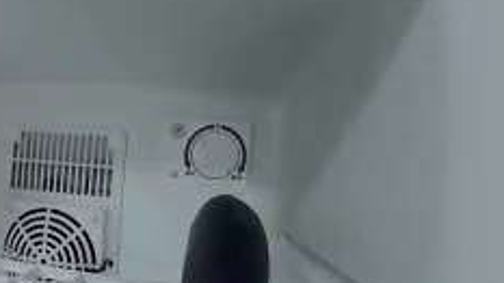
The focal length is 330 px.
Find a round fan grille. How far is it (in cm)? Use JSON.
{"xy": [55, 245], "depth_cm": 23.0}
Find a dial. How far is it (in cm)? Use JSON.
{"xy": [217, 152], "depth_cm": 23.9}
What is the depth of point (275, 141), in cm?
23.6
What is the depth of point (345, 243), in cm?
12.2
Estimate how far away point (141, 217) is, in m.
0.240
